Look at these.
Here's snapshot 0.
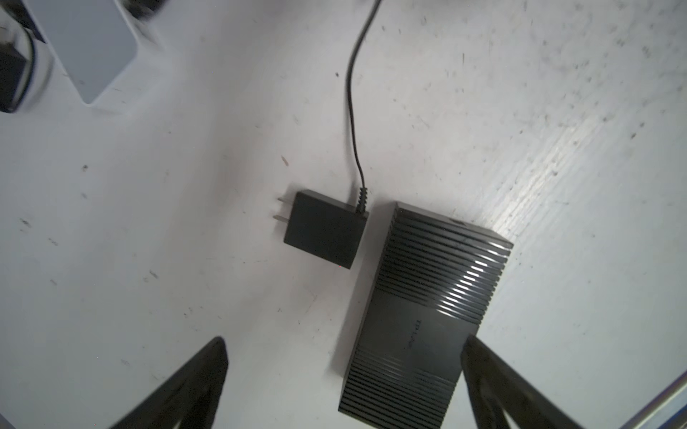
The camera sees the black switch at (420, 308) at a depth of 150 mm.
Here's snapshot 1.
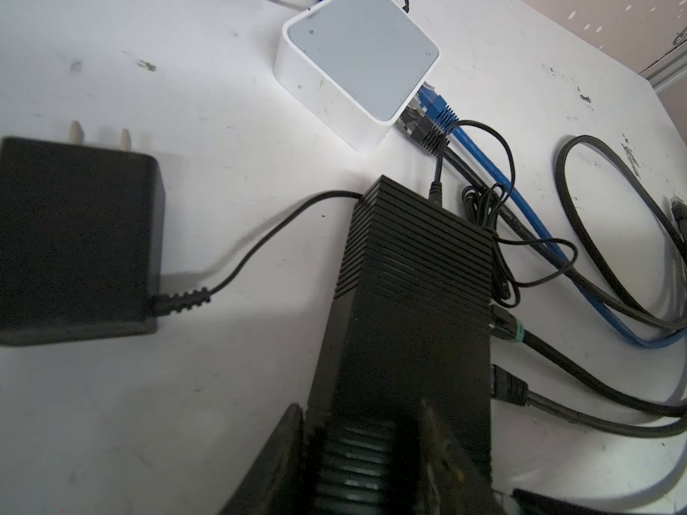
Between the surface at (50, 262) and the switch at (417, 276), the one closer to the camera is the surface at (50, 262).
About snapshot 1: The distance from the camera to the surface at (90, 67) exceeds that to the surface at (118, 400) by 28 mm.
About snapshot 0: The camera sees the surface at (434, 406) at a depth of 155 mm.
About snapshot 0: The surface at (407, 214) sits 143 mm from the camera.
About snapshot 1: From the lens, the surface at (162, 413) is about 94 mm away.
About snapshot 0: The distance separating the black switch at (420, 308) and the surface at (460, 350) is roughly 34 mm.
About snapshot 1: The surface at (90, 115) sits 114 mm from the camera.
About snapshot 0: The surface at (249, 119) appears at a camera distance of 183 mm.
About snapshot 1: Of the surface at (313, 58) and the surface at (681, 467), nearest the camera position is the surface at (313, 58).
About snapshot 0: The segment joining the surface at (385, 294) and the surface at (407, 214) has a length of 50 mm.
